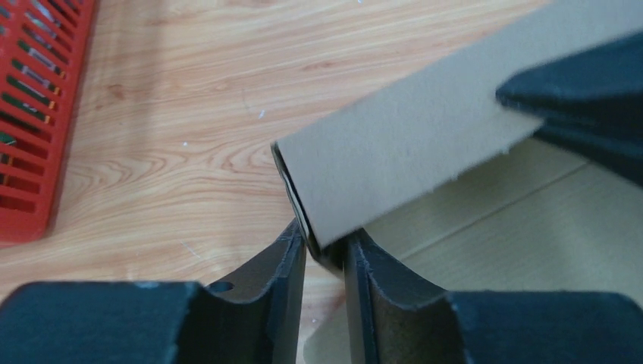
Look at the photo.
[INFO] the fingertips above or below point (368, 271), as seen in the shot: above
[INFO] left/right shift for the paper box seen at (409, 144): 1.2 inches to the right
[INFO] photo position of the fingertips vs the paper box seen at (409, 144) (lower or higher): lower
